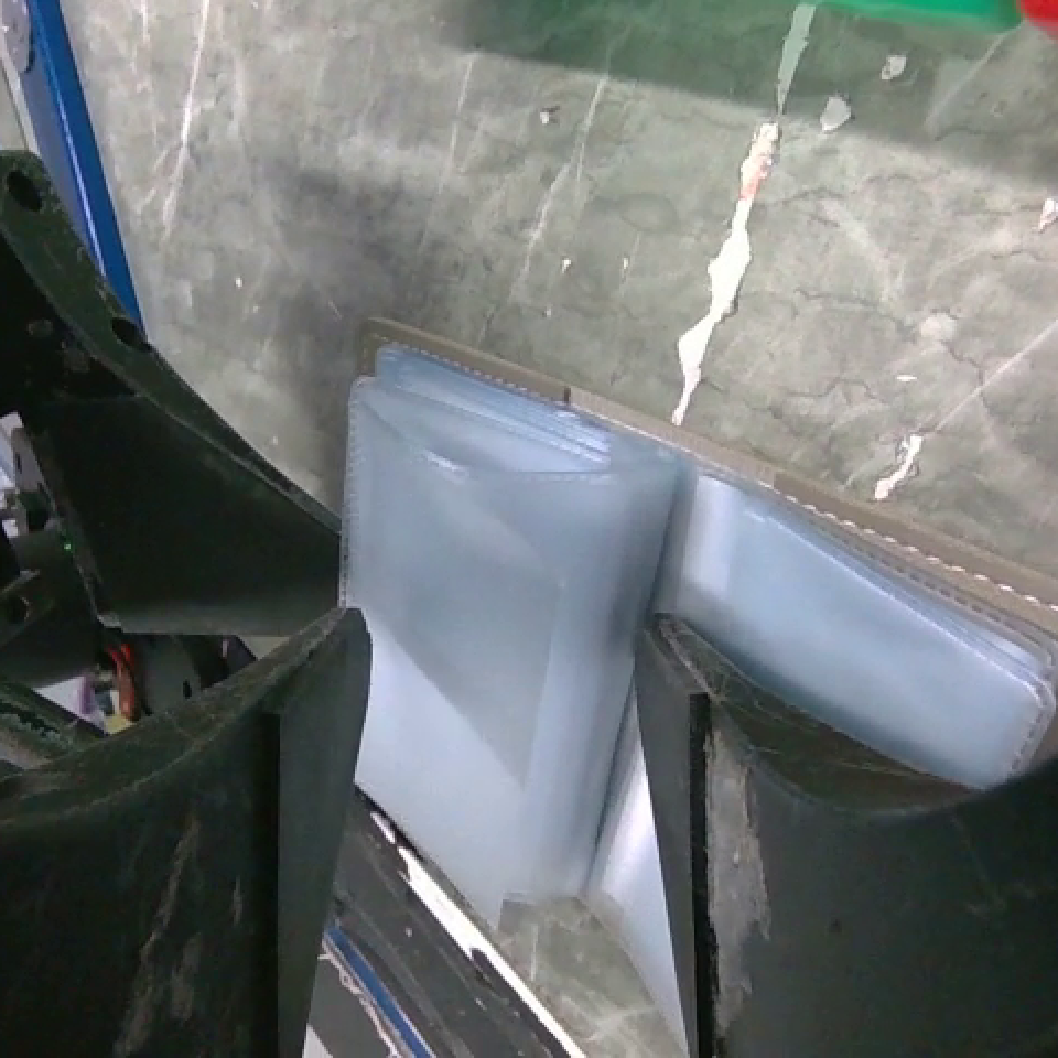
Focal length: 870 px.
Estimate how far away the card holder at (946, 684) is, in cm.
11.9
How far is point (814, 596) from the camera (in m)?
0.125
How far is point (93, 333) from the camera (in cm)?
16.7
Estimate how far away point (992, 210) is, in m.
0.103
